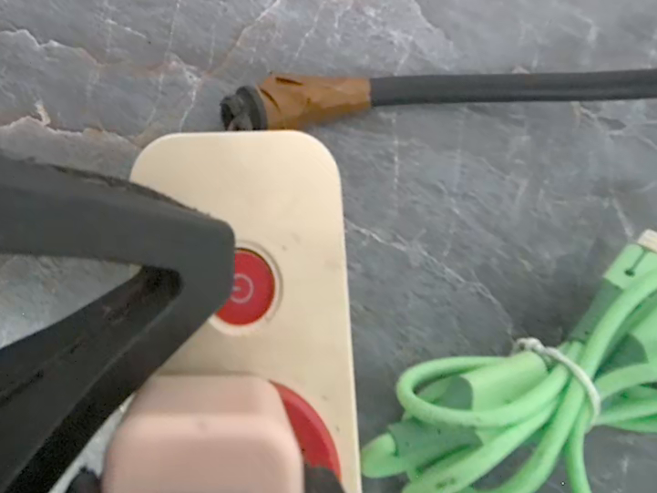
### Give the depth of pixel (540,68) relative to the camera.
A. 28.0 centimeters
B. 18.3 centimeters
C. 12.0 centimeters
B. 18.3 centimeters

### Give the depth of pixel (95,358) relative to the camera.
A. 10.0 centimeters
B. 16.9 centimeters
A. 10.0 centimeters

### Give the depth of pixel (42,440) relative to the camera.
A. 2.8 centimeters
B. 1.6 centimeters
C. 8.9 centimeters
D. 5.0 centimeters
C. 8.9 centimeters

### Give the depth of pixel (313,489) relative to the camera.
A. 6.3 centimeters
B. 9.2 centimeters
B. 9.2 centimeters

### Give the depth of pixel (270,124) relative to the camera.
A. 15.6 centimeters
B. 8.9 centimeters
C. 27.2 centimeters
A. 15.6 centimeters

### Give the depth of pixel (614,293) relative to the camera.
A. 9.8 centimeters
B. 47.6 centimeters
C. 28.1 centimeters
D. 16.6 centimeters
D. 16.6 centimeters

